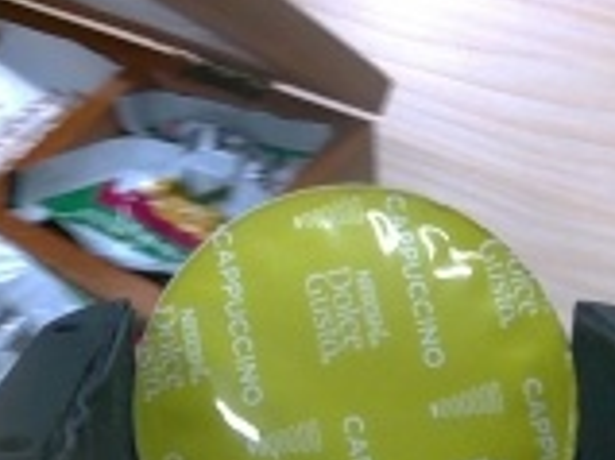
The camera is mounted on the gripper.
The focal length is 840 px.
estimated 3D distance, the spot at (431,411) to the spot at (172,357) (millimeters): 30
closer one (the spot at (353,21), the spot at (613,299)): spot at (613,299)
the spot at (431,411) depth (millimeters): 91
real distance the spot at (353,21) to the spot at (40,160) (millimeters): 152
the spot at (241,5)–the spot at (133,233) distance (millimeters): 58
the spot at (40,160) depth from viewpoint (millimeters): 197
